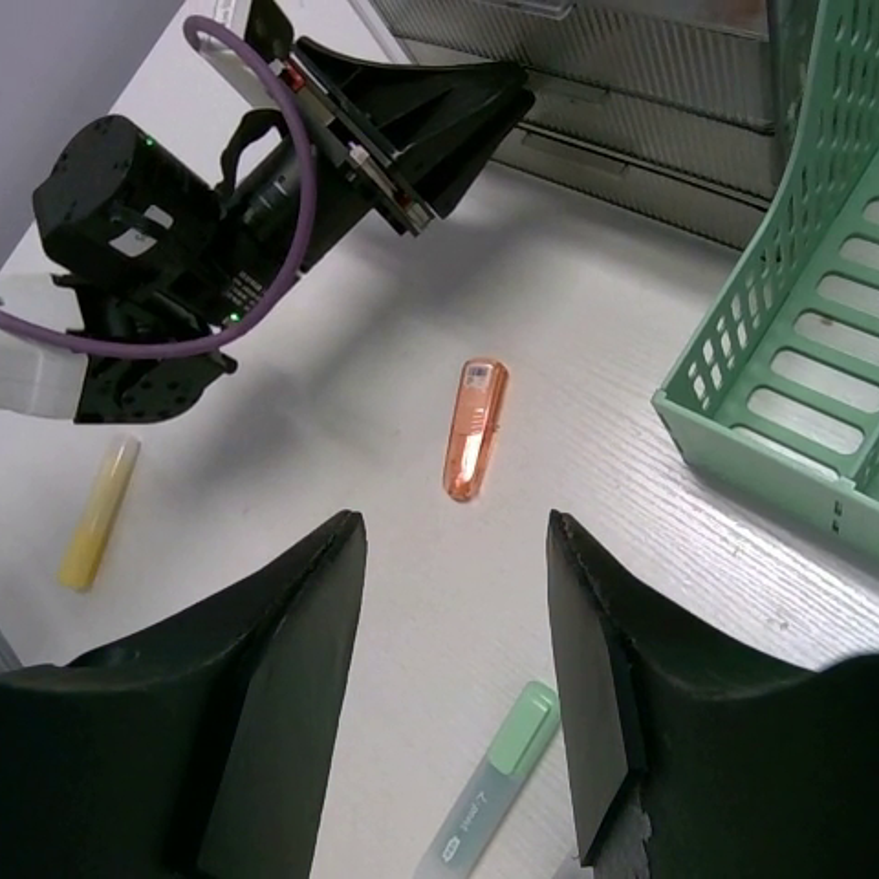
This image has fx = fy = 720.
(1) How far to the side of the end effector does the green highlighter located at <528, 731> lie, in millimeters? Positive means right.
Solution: 27
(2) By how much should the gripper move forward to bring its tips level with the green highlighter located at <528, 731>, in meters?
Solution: 0.034
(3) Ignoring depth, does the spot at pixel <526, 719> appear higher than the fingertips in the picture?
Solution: no
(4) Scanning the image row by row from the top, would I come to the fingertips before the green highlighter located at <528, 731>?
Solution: yes
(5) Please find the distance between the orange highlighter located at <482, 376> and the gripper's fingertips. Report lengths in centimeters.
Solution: 28.6
